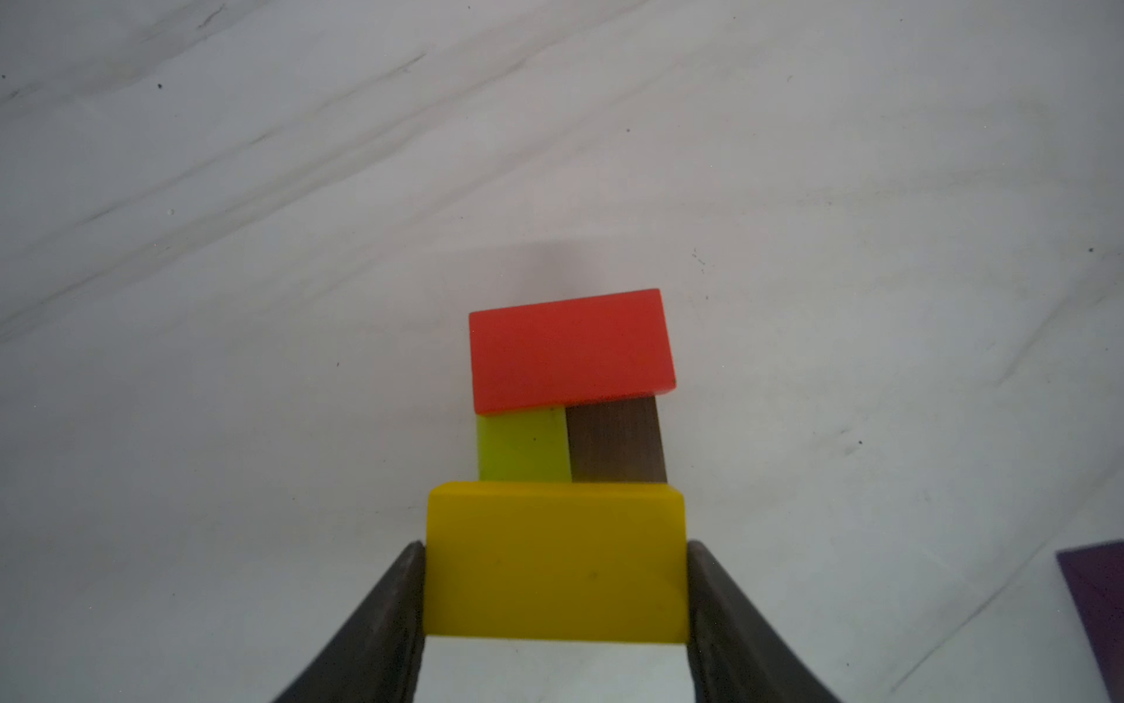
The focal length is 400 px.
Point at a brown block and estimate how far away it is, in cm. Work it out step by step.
Position in the image: (614, 430)
Opposite edges: (569, 450), (660, 439)
Apparent span = √((660 − 569)² + (450 − 439)²) = 92 px
True span ≈ 2.9 cm
Distance = focal length × true span / apparent span = 400 × 2.9 / 92 = 12.6 cm
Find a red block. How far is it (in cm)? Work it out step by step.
Position in the image: (587, 350)
Opposite edges: (472, 365), (668, 340)
Apparent span = √((668 − 472)² + (365 − 340)²) = 198 px
True span ≈ 5.9 cm
Distance = focal length × true span / apparent span = 400 × 5.9 / 198 = 11.9 cm
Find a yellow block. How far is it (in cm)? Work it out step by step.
Position in the image: (548, 560)
Opposite edges: (426, 557), (685, 564)
Apparent span = √((685 − 426)² + (564 − 557)²) = 259 px
True span ≈ 5.9 cm
Distance = focal length × true span / apparent span = 400 × 5.9 / 259 = 9.1 cm
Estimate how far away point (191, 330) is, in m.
0.191
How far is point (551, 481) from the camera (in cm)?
12.4
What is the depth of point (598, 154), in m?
0.204
